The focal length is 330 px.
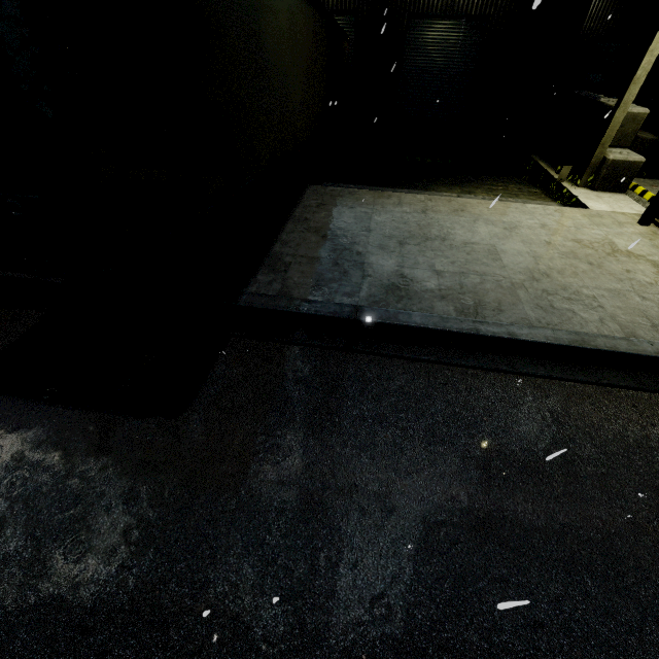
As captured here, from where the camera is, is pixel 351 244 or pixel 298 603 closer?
pixel 298 603

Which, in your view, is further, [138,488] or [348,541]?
[138,488]

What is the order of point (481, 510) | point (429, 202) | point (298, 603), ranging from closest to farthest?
point (298, 603), point (481, 510), point (429, 202)

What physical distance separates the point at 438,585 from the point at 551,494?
1.47 meters

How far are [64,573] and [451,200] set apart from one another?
926 centimetres

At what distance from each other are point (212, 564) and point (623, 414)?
473 centimetres

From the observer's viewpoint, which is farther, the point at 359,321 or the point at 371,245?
the point at 371,245

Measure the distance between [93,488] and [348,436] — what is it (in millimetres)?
2515

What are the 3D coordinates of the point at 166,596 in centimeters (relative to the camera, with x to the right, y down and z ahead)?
(-126, 206, 254)

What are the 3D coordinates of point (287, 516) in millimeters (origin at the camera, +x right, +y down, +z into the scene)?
(-379, 1697, 2992)

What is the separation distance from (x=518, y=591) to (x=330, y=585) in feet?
4.95

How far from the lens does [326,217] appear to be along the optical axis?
7246mm

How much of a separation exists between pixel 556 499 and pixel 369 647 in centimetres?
217

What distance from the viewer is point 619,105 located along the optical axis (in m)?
8.73

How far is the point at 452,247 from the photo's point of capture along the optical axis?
6.40 m

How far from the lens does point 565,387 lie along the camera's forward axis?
4.22m

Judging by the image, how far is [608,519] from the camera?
3.06m

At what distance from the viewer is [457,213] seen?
7.66 meters

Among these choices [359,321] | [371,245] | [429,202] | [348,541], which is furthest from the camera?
[429,202]

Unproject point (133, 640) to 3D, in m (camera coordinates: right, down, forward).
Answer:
(-1.40, 2.22, 2.35)

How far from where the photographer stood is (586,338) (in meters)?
4.51

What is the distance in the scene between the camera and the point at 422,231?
6.90m

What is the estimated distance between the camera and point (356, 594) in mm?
2590
